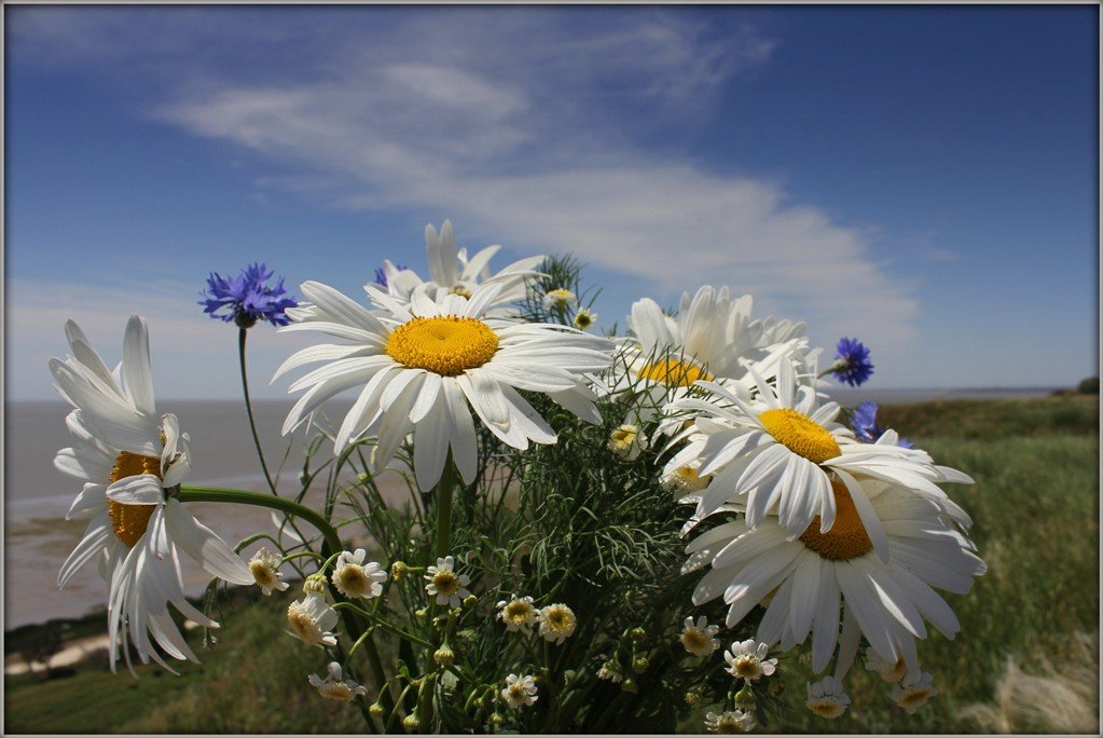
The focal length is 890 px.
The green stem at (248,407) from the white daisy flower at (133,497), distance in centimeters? That's roughly 6.0 cm.
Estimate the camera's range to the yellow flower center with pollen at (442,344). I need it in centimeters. It's about 24.1 cm away.
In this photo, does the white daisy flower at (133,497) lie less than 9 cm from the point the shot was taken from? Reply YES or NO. NO.
